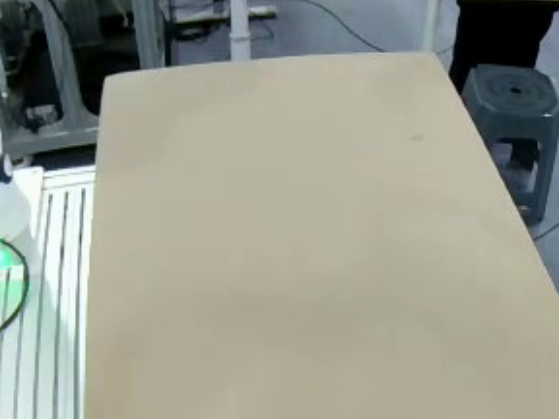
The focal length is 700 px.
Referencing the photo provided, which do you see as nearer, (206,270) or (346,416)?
(346,416)

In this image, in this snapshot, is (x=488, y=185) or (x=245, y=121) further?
(x=245, y=121)

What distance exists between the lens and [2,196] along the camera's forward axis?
1074 mm

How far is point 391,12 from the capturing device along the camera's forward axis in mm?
3252

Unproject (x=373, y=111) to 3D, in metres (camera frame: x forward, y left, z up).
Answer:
(1.130, -0.149, 0.160)

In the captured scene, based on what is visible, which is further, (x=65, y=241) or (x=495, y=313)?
(x=65, y=241)

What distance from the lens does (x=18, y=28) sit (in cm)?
241.3

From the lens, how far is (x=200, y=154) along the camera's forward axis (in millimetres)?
1057

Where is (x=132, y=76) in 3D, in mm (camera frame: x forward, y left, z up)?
(1212, 258, 236)

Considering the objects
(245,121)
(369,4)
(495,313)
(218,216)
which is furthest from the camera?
(369,4)

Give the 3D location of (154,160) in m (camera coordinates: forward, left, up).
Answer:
(1.048, 0.188, 0.076)

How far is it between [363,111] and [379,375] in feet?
1.63

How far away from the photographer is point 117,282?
2.891 feet

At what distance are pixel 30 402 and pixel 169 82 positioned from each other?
0.58m

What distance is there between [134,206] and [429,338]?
0.45m

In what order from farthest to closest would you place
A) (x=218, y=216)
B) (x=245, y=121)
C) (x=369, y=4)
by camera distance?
(x=369, y=4)
(x=245, y=121)
(x=218, y=216)

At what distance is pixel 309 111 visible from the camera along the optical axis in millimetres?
1129

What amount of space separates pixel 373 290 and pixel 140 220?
1.091ft

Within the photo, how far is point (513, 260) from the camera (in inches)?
35.36

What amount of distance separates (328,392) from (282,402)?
53mm

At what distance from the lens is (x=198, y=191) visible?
99.9cm

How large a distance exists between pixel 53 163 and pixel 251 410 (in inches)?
75.40

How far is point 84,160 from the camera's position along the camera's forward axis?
2.47 metres
